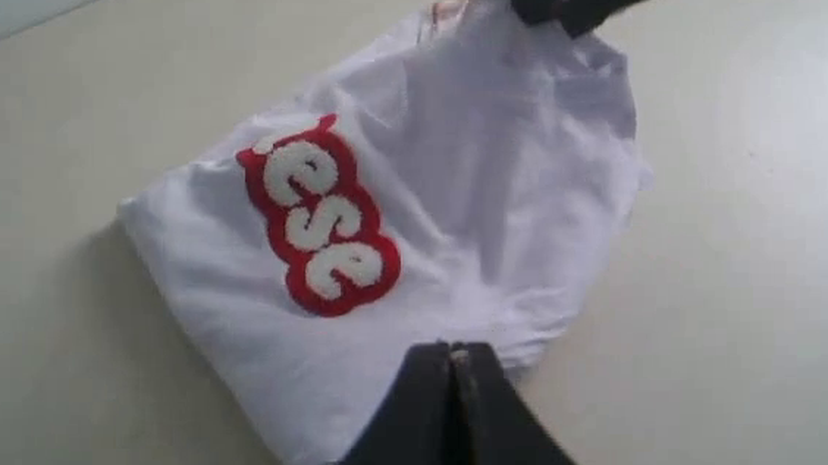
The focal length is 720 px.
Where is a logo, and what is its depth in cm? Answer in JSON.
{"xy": [322, 216], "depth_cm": 42.8}
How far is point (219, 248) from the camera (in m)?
0.418
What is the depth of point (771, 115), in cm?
56.0
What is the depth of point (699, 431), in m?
0.410
